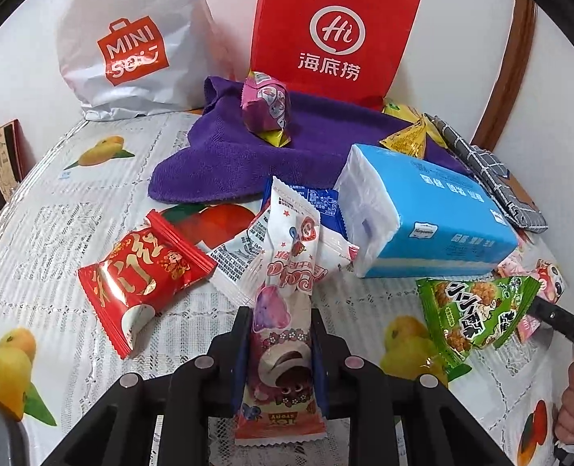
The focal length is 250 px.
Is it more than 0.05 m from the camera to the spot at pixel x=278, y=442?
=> Yes
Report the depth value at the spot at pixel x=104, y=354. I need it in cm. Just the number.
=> 9
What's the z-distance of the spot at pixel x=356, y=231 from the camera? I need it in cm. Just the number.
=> 16
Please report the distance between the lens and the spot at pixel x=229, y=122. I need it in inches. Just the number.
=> 8
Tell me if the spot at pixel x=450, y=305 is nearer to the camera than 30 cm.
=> Yes
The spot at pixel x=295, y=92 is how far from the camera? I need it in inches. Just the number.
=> 13
